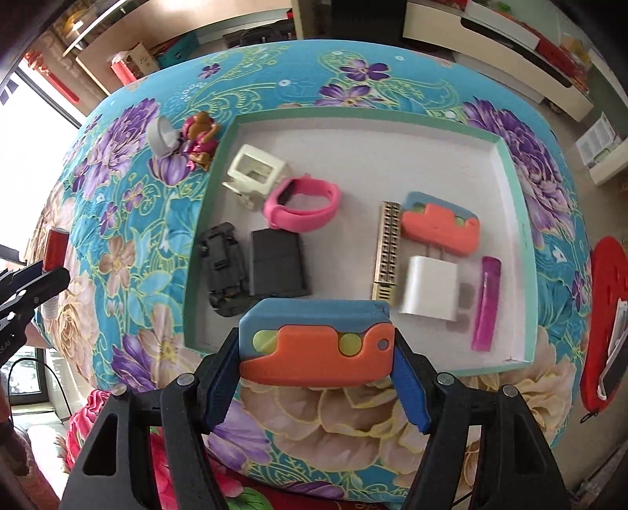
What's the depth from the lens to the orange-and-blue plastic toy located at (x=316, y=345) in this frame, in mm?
Estimated at 96 mm.
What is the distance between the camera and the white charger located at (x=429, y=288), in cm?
About 15.4 cm.
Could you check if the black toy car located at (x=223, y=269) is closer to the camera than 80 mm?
no
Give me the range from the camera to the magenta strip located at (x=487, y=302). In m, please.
Looks like 0.163 m.
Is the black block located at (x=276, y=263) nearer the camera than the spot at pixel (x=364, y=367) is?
no
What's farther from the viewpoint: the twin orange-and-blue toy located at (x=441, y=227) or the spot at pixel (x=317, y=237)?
Farther: the spot at pixel (x=317, y=237)
